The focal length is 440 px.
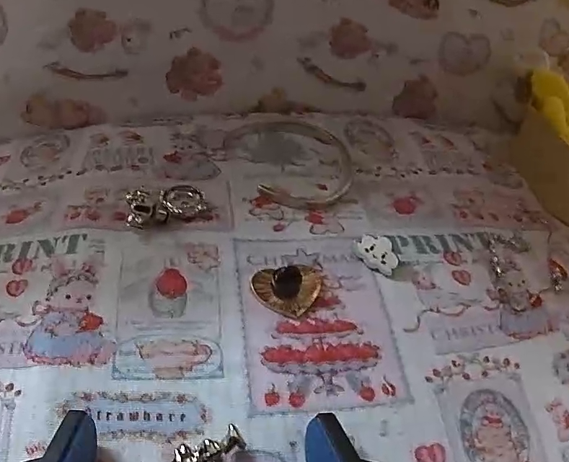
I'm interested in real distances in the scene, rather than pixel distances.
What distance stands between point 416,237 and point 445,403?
7.6 cm

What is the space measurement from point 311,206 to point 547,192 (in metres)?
0.142

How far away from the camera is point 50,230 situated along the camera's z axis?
0.164 meters

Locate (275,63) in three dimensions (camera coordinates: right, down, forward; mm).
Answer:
(-1, -91, 228)

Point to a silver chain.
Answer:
[517, 274]

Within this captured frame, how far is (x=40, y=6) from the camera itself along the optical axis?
0.172m

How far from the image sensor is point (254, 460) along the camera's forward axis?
11.1 centimetres

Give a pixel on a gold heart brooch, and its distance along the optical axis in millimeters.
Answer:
[286,290], 154 millimeters

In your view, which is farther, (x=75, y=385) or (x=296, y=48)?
(x=296, y=48)

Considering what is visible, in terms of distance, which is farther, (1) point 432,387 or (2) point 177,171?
(2) point 177,171

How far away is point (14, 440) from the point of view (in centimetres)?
10.2

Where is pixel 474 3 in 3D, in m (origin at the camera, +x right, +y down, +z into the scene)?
(0.112, -0.131, 0.211)

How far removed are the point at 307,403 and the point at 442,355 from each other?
5.4 cm

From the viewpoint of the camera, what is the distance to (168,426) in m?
0.115

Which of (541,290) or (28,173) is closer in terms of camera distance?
(541,290)

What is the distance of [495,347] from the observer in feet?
0.491

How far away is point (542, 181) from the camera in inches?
8.78

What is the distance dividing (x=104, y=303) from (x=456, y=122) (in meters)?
0.235

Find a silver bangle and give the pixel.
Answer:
(292, 164)

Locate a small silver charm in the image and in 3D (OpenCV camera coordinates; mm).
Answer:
(208, 461), at (-19, 61, 105)

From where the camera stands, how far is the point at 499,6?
213mm
